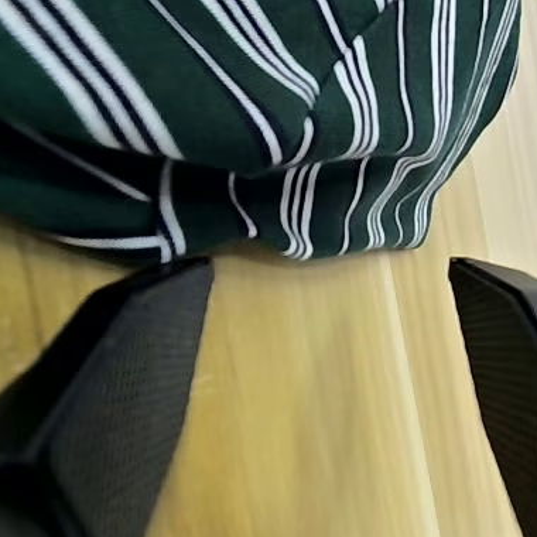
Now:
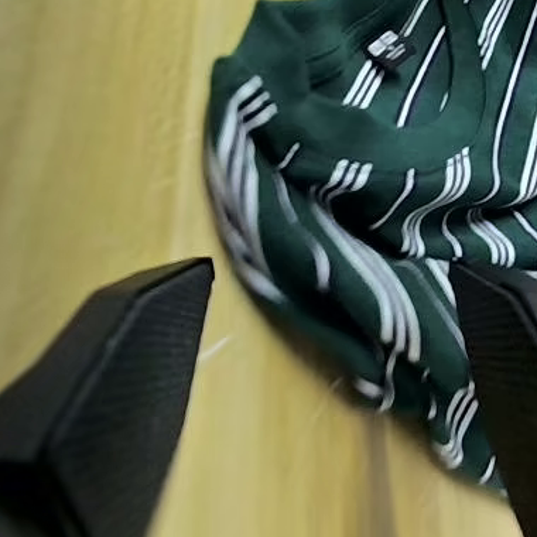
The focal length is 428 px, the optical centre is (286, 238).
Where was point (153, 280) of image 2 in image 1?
on the gripper
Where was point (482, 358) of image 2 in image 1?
on the gripper
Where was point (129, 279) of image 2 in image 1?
on the gripper
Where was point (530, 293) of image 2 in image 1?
on the gripper
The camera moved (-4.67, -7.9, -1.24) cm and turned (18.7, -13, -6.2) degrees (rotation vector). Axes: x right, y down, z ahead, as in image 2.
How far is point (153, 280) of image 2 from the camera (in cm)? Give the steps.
Match in image 1: it moves with the camera, so can't triangulate
Estimated depth ≈ 7.5 cm
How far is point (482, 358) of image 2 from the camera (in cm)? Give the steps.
Match in image 1: it moves with the camera, so can't triangulate
Estimated depth ≈ 8.1 cm
